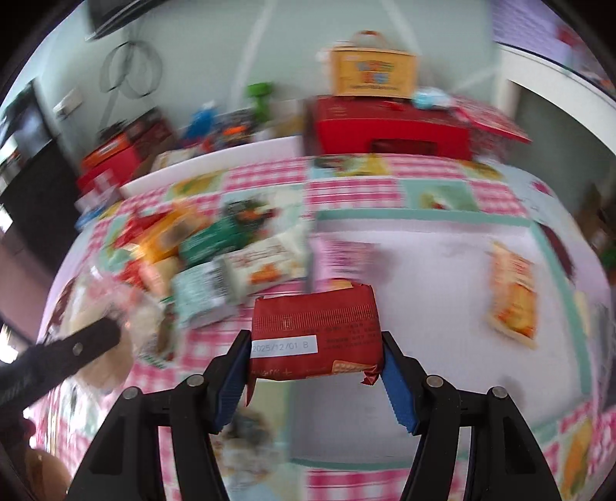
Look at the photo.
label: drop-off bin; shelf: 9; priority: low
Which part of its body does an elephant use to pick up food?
Its trunk

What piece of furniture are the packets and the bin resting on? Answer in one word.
Table

I'd like to know the distance between the orange packet located at x=514, y=292 and the red snack packet located at x=316, y=331. [inches] Use a full sentence.
Between the orange packet located at x=514, y=292 and the red snack packet located at x=316, y=331, the distance is 6.9 in.

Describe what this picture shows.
A black gripper holds a shiny red-brown packet over a table with a pile of colourful packets on the left and a pale, green-rimmed bin on the right.

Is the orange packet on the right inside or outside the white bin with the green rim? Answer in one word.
Inside

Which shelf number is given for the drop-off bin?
The shelf number given is 9.

